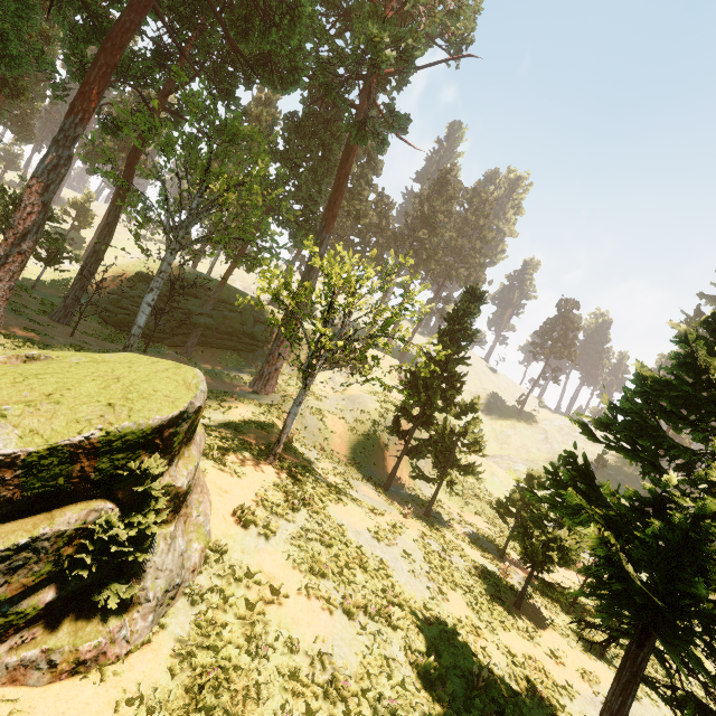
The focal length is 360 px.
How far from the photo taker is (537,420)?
68.4m

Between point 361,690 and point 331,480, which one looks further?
point 331,480

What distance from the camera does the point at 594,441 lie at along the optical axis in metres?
10.5

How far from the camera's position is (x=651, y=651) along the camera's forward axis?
789 centimetres

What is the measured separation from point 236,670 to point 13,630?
4139 mm

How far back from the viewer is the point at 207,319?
3428 cm

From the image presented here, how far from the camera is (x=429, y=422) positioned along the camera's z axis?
82.2ft

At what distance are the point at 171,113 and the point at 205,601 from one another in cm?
3445

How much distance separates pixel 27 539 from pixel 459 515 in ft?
93.9

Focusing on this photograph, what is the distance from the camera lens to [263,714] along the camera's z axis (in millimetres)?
7051

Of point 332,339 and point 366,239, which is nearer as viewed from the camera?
point 332,339

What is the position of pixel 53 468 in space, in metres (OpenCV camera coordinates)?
(-4.61, 1.67, 5.41)

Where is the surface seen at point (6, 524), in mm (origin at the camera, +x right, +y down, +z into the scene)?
(-5217, 2464, 5309)

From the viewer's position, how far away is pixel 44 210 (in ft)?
53.7

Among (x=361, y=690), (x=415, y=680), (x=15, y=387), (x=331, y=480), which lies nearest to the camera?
(x=15, y=387)

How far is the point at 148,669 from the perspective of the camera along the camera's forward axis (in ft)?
22.2

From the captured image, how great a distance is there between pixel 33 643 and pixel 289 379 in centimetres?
3282

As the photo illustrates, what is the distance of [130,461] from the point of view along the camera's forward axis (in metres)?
6.38

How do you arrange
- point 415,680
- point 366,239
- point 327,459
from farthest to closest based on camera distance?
point 366,239
point 327,459
point 415,680

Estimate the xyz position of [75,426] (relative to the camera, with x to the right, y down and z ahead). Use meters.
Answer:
(-4.42, 1.08, 5.61)

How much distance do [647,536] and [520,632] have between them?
40.7 feet

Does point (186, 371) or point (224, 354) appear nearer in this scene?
point (186, 371)

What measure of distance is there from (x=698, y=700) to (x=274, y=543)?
32.4 ft
